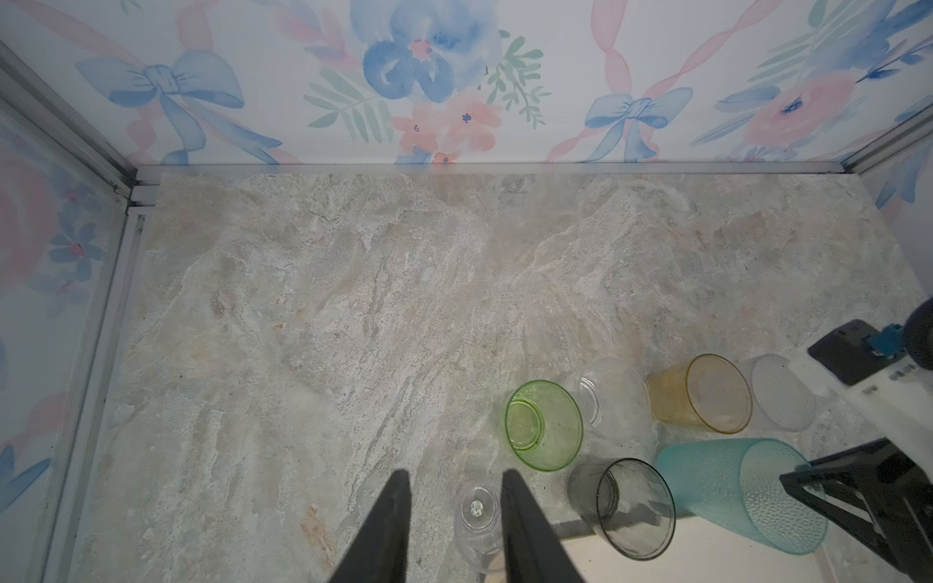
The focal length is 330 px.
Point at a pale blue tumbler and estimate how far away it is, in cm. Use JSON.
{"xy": [720, 474], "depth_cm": 28.6}
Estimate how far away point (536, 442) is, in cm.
36.0
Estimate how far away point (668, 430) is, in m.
0.387
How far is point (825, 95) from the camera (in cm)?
47.3
